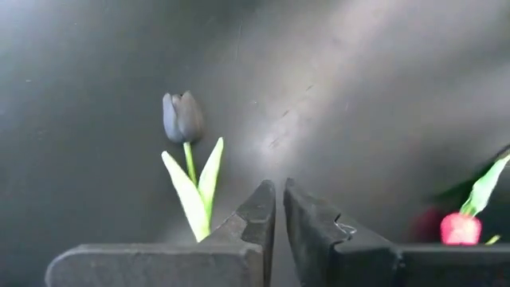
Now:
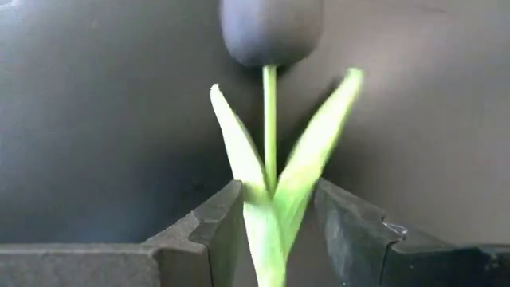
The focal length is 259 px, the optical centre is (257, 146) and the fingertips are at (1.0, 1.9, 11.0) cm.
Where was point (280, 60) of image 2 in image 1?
[191, 140]
